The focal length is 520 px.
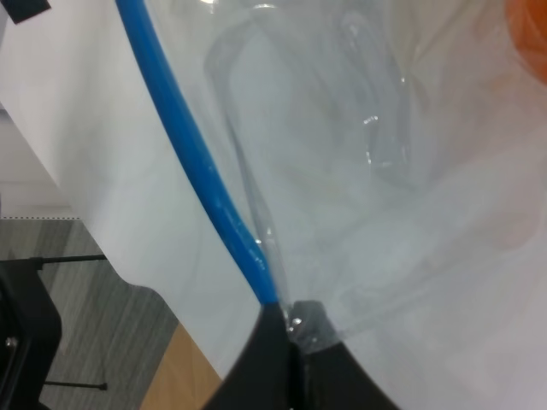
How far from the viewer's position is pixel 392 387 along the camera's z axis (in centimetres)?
25.2

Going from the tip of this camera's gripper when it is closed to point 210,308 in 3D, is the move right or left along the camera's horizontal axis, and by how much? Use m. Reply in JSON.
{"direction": "left", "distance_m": 0.046}

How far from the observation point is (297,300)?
29.1 centimetres

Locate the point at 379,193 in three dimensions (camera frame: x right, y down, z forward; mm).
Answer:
(51, -6, 259)

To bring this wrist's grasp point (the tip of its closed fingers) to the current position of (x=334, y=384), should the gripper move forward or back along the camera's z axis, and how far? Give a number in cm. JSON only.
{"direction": "back", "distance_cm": 3.7}

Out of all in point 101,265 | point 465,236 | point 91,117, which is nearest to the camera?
point 465,236

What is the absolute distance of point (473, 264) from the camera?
0.23 m

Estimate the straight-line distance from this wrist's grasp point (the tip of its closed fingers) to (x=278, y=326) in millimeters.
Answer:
19

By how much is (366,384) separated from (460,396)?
17.0cm

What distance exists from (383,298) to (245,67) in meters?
0.17

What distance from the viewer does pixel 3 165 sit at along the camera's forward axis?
3.897 ft

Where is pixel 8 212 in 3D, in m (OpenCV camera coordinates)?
(-0.675, 0.016, 1.328)

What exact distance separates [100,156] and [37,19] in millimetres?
208

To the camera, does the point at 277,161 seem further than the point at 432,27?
Yes

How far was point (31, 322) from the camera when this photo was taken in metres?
0.41

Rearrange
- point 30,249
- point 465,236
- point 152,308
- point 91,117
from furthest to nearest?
point 30,249 > point 152,308 > point 91,117 > point 465,236

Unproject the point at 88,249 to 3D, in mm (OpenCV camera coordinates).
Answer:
(-670, 158, 1876)

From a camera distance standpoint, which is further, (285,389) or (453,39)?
(453,39)

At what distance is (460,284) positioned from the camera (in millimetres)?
232

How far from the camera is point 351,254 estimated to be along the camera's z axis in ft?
0.88

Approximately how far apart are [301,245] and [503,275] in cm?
10.9

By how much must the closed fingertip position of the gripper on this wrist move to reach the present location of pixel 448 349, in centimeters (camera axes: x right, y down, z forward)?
(7.5, 3.5, 11.4)

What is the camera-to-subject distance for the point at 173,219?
1.242ft

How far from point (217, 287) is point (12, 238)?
7.420 feet

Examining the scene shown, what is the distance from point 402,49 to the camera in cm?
25.5

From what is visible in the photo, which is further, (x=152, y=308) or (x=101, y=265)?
(x=101, y=265)

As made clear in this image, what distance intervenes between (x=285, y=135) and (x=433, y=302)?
126 mm
